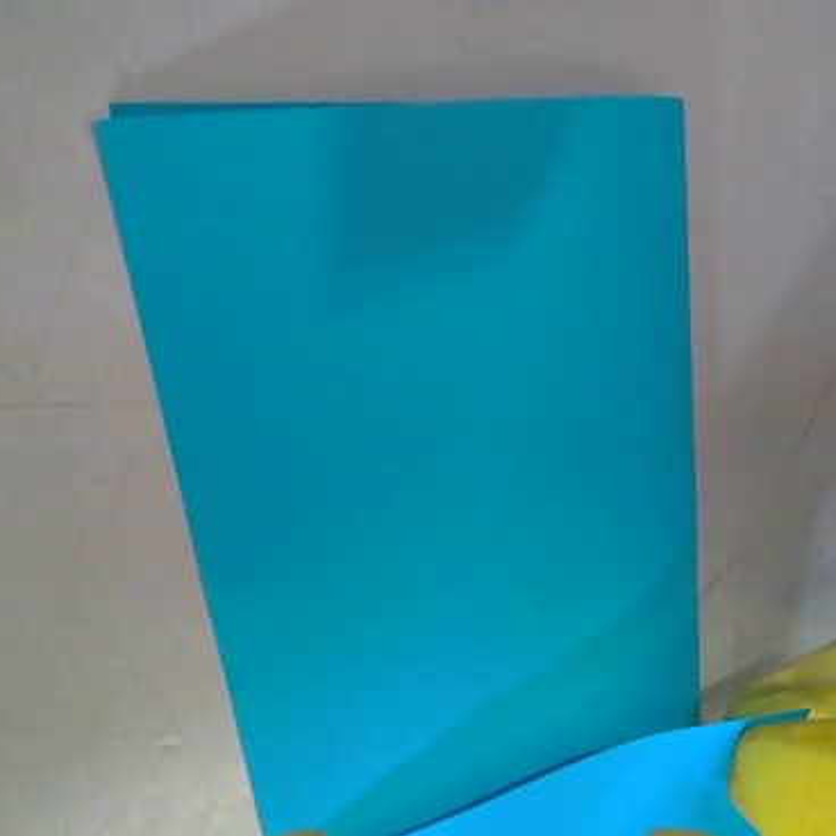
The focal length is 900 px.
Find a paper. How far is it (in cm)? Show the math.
Location: (414, 312)
Endpoints: (390, 104), (413, 829)
Size in the image = √((413 − 390)² + (829 − 104)²) = 725 px
True size ≈ 10.6 cm
Distance = focal length × true size ÷ size in the image = 900 × 10.6 ÷ 725 = 13.2 cm
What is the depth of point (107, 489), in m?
0.100
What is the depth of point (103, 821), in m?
0.107
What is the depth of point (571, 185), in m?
0.141
